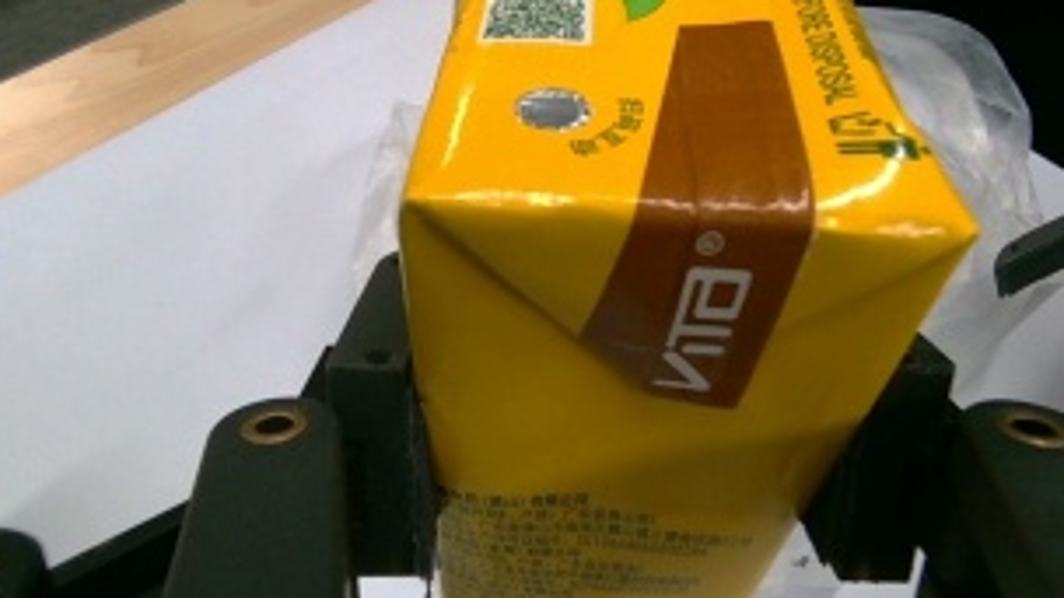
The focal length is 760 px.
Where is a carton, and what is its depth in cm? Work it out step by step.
Pixel: (687, 225)
Edges: (403, 276), (919, 318)
Size in pixels = sqrt((919 - 403)**2 + (318 - 276)**2) = 518 px
Real size ~ 4.4 cm
Distance = focal length * real size / size in pixels = 760 * 4.4 / 518 = 6.5 cm
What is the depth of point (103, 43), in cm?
38.9
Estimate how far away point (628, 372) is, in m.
0.069
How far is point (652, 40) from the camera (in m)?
0.073
